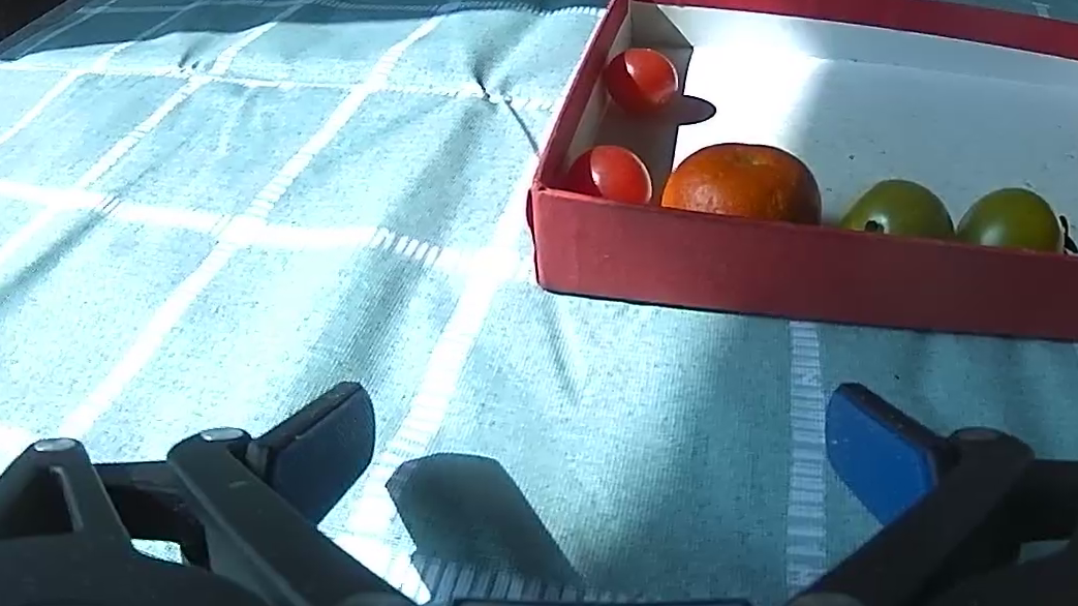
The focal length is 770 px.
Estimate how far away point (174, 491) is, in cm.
8.3
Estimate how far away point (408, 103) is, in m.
0.310
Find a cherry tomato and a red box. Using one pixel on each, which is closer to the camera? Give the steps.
Cherry tomato: pixel (642, 79), depth: about 29.0 cm
Red box: pixel (969, 101), depth: about 32.0 cm
Compare the depths: 29.0 < 32.0
Closer to the camera: cherry tomato
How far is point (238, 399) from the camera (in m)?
0.177
